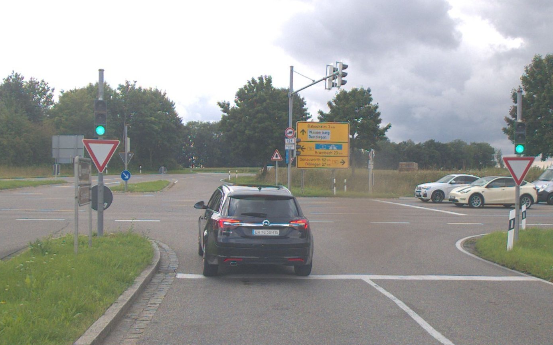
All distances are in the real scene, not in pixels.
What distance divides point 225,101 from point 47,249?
201 ft

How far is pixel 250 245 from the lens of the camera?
9717 mm

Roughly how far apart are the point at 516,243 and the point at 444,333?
1028 cm

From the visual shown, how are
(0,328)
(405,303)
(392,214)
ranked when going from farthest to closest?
(392,214) → (405,303) → (0,328)

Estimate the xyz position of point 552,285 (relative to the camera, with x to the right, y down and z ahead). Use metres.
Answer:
(4.38, 1.71, 10.10)

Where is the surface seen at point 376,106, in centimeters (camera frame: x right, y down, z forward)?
(898, -562, 5786)

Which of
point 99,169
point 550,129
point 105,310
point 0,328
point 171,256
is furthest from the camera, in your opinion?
point 550,129

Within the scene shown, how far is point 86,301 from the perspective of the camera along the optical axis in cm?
716

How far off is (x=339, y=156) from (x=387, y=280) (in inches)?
1197

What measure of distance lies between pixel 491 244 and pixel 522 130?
1544 inches

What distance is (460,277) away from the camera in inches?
430

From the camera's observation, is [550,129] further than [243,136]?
No

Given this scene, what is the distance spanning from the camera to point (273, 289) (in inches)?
372

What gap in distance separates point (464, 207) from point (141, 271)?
25138 millimetres

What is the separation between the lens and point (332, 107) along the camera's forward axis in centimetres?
5698

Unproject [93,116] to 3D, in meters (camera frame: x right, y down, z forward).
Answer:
(-20.91, -6.09, 74.35)

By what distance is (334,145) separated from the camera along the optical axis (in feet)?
133

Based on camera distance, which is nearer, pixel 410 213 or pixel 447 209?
pixel 410 213

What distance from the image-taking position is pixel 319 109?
57702 millimetres

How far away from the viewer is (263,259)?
31.9 feet

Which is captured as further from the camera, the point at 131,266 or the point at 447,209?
the point at 447,209

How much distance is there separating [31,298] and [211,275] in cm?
372

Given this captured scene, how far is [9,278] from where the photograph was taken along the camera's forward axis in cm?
816
